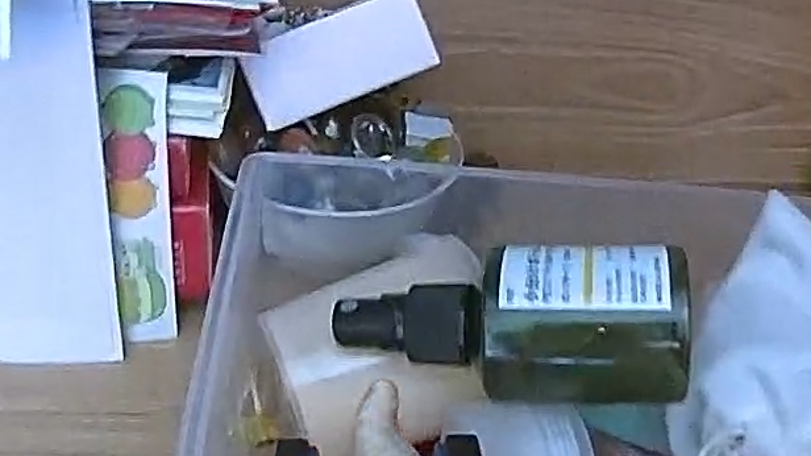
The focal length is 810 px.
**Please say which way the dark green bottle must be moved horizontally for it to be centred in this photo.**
Left.

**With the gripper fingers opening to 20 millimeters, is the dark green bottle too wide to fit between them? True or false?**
True.

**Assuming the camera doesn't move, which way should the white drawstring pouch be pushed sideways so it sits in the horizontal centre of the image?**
Left.

